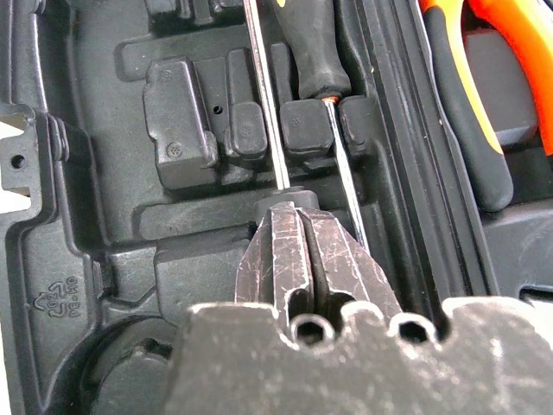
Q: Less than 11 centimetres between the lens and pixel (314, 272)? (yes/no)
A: Yes
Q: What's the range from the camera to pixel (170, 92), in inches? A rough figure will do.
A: 5 inches
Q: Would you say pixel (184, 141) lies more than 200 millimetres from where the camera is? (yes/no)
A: No
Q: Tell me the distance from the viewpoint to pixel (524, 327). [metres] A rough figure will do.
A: 0.05 metres
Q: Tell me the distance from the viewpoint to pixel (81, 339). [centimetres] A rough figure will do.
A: 11 centimetres
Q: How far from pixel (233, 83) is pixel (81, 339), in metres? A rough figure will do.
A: 0.10 metres
